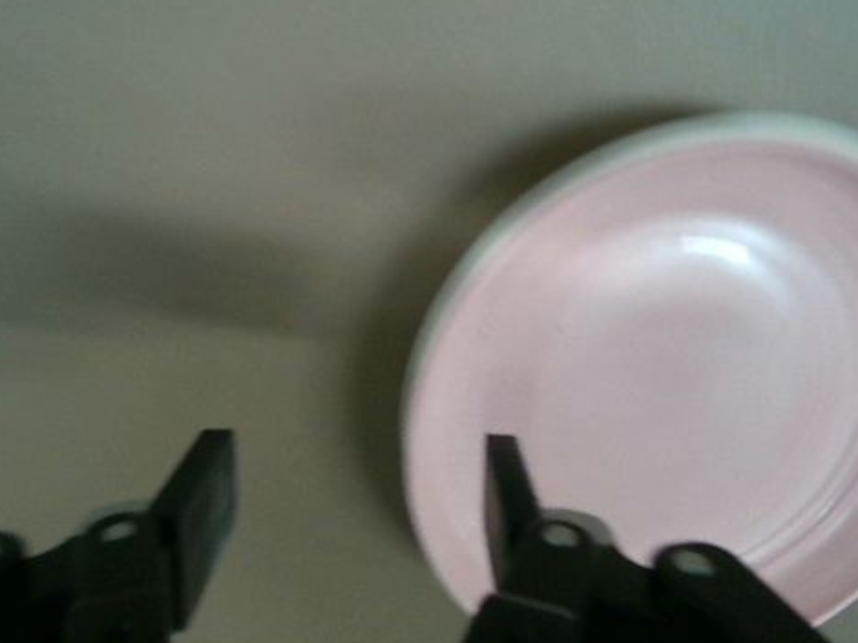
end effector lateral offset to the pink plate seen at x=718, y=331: 11.5 cm to the right
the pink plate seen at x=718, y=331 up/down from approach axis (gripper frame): 2.1 cm up
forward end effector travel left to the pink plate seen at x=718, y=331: 7.1 cm
